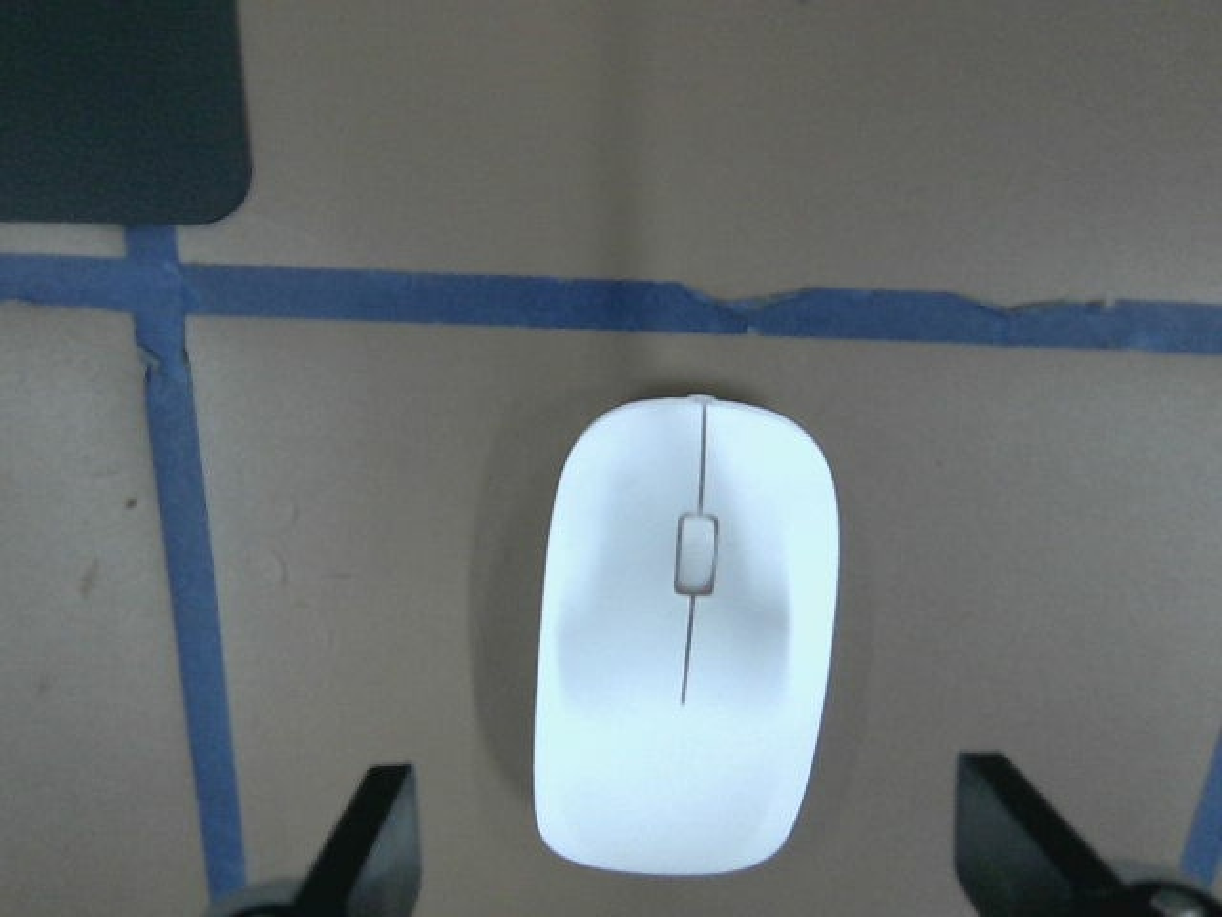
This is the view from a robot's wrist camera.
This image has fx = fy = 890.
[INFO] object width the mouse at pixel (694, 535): 6 centimeters
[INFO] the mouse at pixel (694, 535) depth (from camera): 17 centimeters
